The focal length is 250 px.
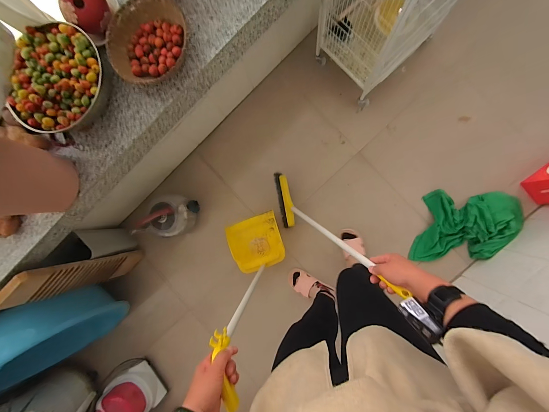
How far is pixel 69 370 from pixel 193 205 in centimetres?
98.0

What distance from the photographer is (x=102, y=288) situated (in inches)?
48.39

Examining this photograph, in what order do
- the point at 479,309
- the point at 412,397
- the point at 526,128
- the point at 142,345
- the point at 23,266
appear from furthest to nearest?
the point at 142,345
the point at 526,128
the point at 23,266
the point at 479,309
the point at 412,397

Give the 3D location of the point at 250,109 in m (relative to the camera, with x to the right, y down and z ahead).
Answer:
(-0.129, -0.511, 1.358)

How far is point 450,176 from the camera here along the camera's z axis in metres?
1.271

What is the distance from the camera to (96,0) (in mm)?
720

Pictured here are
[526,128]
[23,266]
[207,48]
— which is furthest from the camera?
[526,128]

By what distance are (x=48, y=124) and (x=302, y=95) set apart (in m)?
1.012

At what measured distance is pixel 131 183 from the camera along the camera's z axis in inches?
47.80

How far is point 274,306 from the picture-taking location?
1.213 m

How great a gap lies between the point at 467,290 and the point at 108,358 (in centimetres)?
176.4

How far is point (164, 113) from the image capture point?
0.784 metres

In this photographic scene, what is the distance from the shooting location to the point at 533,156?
3.836ft

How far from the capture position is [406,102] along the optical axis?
1.244 metres

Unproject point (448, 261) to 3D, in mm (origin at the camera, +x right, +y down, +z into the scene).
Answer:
(825, 266, 1193)

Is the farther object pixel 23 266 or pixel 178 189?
pixel 178 189

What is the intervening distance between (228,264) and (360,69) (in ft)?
3.805

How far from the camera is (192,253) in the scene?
143.6 centimetres

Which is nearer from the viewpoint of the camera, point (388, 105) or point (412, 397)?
point (412, 397)

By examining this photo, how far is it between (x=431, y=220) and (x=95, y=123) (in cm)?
142.9

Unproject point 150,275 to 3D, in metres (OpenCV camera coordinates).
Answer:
(-0.682, 0.384, 1.403)

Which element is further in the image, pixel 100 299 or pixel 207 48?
pixel 100 299

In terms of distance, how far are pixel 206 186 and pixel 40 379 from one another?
1.115 meters
